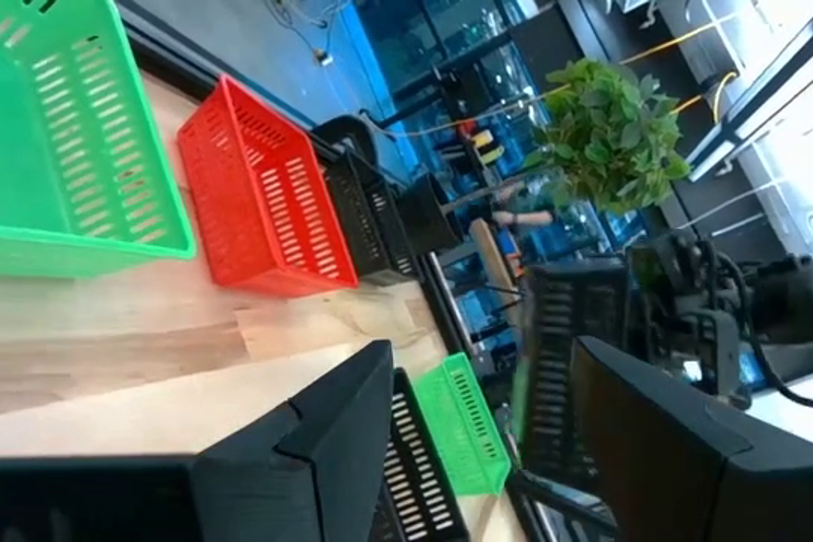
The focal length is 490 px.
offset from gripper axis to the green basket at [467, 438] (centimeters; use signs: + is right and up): (2, -29)
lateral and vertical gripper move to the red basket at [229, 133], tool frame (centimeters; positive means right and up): (-15, 3)
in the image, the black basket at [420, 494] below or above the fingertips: below
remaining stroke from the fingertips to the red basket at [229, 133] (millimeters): 244
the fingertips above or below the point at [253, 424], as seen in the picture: above
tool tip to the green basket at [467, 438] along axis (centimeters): 33
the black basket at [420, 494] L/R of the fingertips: left
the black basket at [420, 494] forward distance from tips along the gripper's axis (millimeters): 230
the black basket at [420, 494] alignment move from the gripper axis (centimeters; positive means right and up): (-2, -26)
